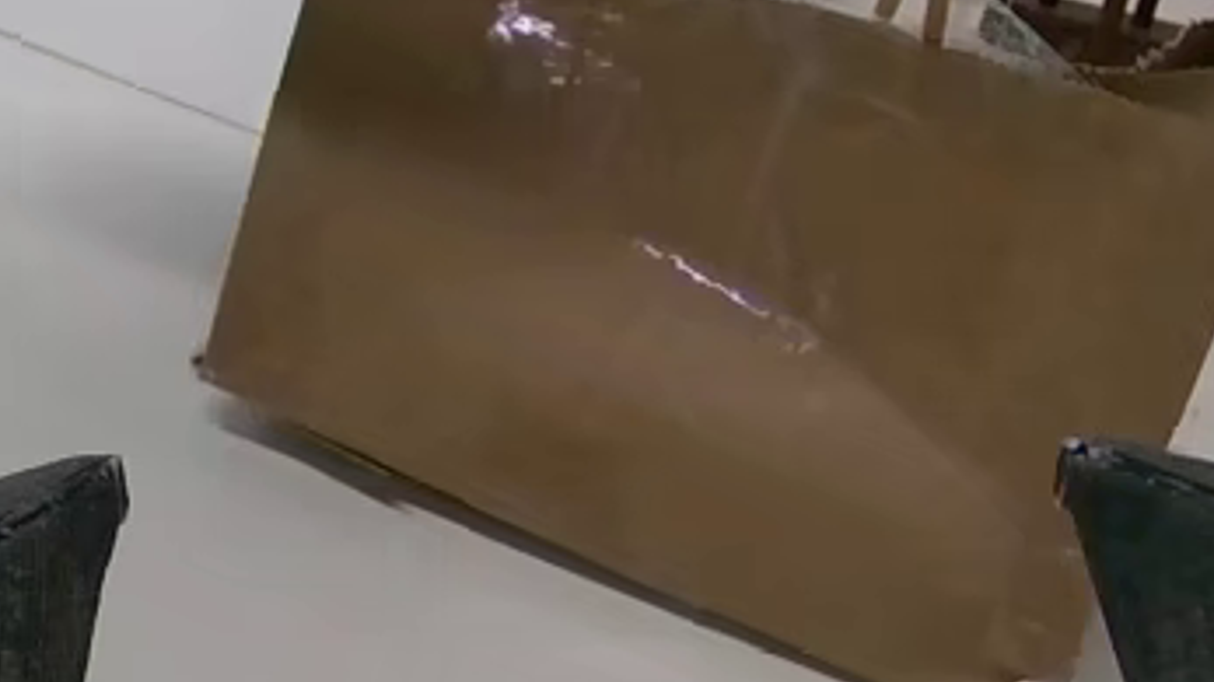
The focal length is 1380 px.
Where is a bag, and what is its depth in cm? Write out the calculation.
Location: (750, 299)
Endpoints: (275, 99), (1173, 425)
Size in the image = √((1173 − 275)² + (425 − 99)²) = 955 px
Actual size ≈ 19.2 cm
Distance = focal length × actual size ÷ size in the image = 1380 × 19.2 ÷ 955 = 27.7 cm
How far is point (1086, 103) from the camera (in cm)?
24.5
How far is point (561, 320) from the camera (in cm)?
28.7
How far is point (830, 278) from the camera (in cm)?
26.8
